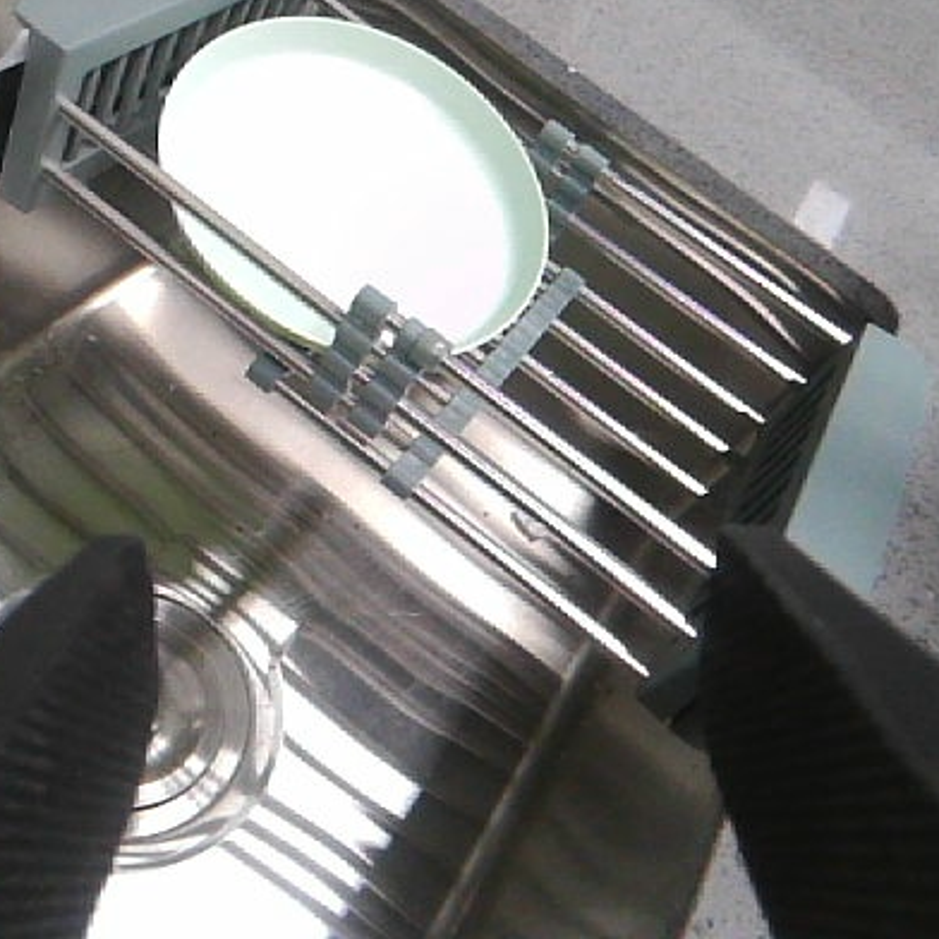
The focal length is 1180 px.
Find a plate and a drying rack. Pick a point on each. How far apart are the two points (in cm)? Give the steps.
Plate: pixel (317, 130), depth ≈ 57.3 cm
Drying rack: pixel (638, 406), depth ≈ 58.9 cm
Gap in the image plane ≈ 20.8 cm
Depth gap = 58.9 - 57.3 = 1.6 cm
Straight-line distance = √(gap in the image plane² + depth gap²) = √(20.8² + 1.6²) = 20.9 cm
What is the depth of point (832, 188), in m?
0.623
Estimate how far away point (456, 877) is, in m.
0.511
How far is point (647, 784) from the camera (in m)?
0.462
